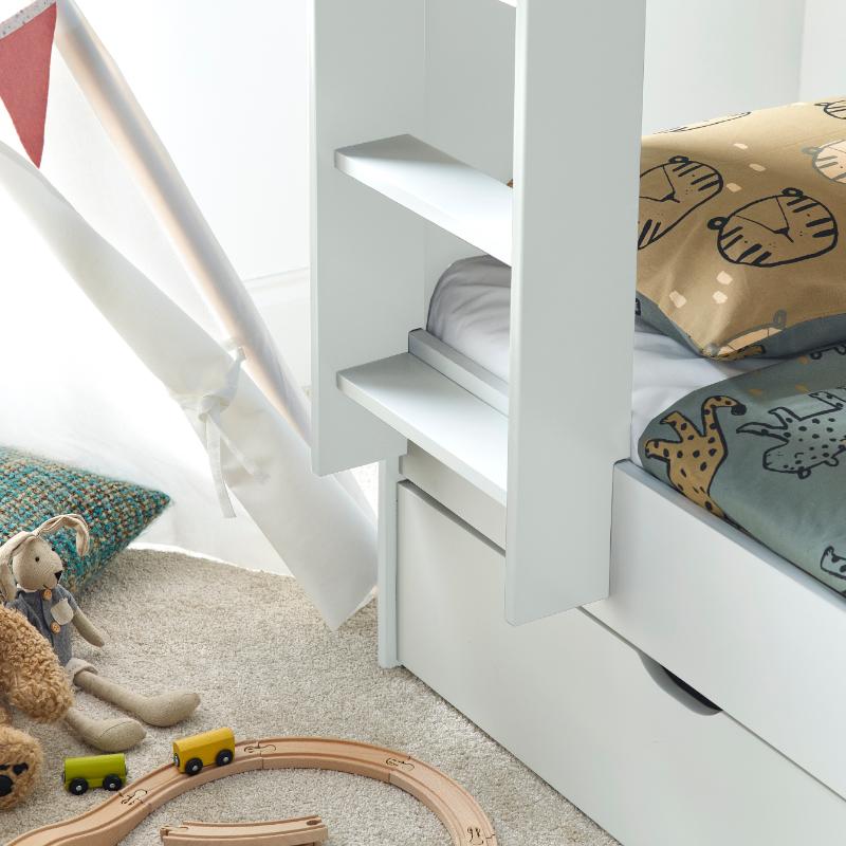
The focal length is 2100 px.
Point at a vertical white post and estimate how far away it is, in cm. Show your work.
Location: (387, 564)
Endpoints: (387, 460), (387, 667)
Size in pixels = 667 - 460 = 207 px
Actual size ≈ 30.1 cm
Depth = focal length * actual size / size in pixels = 2100 * 30.1 / 207 = 305.4 cm
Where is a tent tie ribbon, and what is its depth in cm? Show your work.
Location: (216, 434)
Endpoints: (228, 516), (237, 349)
Size in pixels = sqrt((237 - 228)^2 + (516 - 349)^2) = 167 px
Actual size ≈ 25.0 cm
Depth = focal length * actual size / size in pixels = 2100 * 25.0 / 167 = 314.4 cm
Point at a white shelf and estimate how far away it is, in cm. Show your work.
Location: (435, 188)
Endpoints: (342, 148), (511, 231)
Size in pixels = sqrt((511 - 342)^2 + (231 - 148)^2) = 188 px
Actual size ≈ 22.8 cm
Depth = focal length * actual size / size in pixels = 2100 * 22.8 / 188 = 254.7 cm
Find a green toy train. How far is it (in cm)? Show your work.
Location: (94, 773)
Endpoints: (62, 777), (125, 769)
Size in pixels = sqrt((125 - 62)^2 + (777 - 769)^2) = 64 px
Actual size ≈ 8.4 cm
Depth = focal length * actual size / size in pixels = 2100 * 8.4 / 64 = 275.6 cm
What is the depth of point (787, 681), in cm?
236.0
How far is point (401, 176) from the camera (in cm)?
258.4
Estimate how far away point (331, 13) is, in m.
2.665
